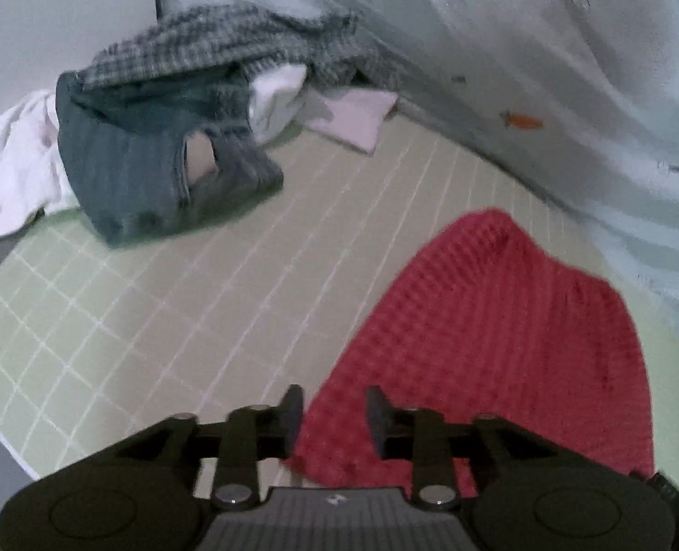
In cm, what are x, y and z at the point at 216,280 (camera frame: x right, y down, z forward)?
(-11.2, 0.3, 30.0)

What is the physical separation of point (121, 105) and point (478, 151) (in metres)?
0.540

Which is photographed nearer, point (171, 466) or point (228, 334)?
point (171, 466)

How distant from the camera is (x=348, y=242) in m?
0.355

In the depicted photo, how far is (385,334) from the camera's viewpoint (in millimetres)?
294

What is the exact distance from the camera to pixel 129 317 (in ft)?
0.859

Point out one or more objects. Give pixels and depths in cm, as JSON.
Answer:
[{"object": "light blue printed quilt", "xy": [567, 79], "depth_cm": 37.7}, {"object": "red checked cloth", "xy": [497, 341], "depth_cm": 31.8}, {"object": "green grid bedsheet", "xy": [160, 328], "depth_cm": 26.4}]

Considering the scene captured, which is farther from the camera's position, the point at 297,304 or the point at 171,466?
the point at 297,304

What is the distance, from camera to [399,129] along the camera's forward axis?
0.513 m

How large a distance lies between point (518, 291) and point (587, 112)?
34.9 centimetres

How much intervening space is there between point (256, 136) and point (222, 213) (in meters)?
0.105

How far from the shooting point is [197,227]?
32.7cm

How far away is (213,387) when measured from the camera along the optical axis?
0.246 m

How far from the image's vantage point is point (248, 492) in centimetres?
5.6

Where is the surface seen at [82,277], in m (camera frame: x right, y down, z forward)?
(-0.256, -0.006, 0.272)

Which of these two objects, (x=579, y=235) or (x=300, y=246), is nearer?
(x=300, y=246)

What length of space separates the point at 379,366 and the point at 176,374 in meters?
0.169

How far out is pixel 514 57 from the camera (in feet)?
1.300
